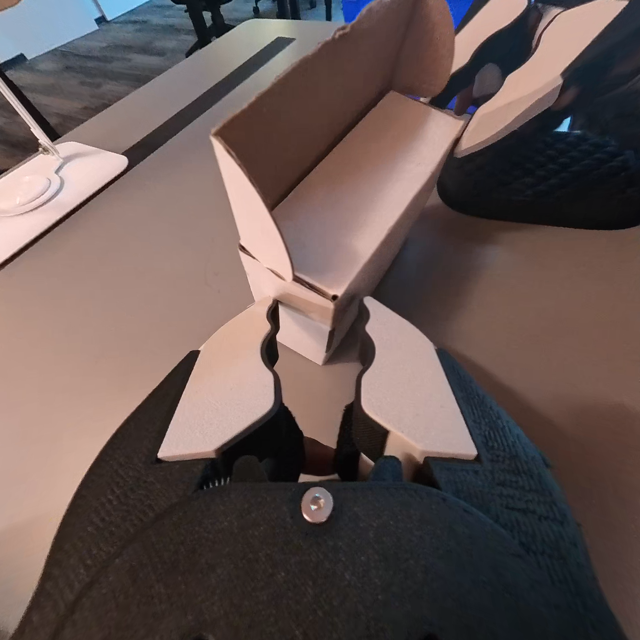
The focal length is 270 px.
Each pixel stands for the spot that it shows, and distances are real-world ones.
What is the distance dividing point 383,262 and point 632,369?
18.6 centimetres

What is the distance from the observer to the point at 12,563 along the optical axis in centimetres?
16.3

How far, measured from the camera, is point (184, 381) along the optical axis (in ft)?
0.264

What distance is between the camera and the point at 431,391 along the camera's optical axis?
0.252 feet

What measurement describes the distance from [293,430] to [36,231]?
38.2cm

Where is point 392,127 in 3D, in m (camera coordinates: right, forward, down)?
(0.042, 0.156, -0.112)

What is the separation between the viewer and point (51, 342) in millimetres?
240

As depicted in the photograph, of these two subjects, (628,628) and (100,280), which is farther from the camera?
(100,280)

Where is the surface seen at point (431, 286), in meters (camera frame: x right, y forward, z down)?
(0.095, 0.230, -0.029)

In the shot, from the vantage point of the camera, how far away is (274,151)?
10.7 centimetres

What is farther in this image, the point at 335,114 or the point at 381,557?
the point at 335,114

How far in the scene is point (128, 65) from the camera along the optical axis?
2.577m

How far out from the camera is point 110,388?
0.698 ft

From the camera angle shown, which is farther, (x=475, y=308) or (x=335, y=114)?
(x=475, y=308)

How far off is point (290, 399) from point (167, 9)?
17.655ft

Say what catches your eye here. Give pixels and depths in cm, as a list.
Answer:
- dark groove (207, 93): 45.8 cm
- white mailer box (346, 214): 13.0 cm
- table (121, 277): 27.0 cm

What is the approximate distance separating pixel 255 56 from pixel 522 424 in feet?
2.362

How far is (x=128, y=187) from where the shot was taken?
346 millimetres
